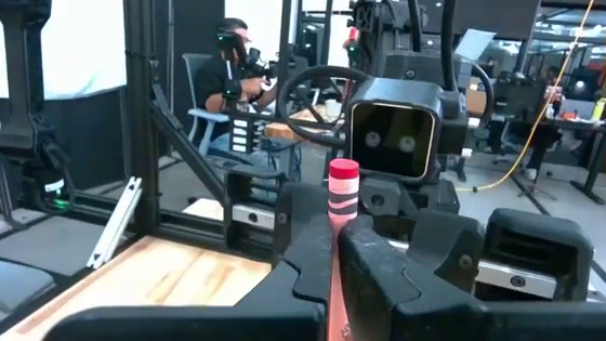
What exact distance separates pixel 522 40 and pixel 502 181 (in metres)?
1.601

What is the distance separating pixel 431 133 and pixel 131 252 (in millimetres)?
540

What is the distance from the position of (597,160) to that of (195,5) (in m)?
4.339

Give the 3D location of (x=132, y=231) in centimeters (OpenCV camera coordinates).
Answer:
(-29.6, 10.6, 61.4)

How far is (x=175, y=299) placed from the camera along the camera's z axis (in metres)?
0.471

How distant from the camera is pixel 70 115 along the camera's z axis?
2.255 metres

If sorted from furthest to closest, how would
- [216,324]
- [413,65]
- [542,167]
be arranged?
[542,167], [413,65], [216,324]

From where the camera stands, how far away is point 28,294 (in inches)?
17.65

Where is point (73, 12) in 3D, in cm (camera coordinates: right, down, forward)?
(-137.5, -94.5, 212.1)

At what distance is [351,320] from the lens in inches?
3.50

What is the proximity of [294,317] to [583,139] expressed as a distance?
5.214 m

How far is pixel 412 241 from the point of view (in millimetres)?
156

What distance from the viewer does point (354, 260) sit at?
0.274 feet

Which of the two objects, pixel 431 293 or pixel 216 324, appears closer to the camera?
pixel 216 324

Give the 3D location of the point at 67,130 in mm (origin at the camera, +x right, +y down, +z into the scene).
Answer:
(-1501, -255, 2257)

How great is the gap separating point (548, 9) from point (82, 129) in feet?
15.421

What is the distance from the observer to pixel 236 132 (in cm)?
179.5

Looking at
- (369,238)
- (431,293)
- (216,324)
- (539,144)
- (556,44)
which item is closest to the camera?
(216,324)

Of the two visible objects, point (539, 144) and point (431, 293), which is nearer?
point (431, 293)

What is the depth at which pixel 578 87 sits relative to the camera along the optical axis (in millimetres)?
3906

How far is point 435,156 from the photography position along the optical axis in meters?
0.178

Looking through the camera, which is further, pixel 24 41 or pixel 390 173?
pixel 24 41

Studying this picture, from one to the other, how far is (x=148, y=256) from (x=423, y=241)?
0.518 meters
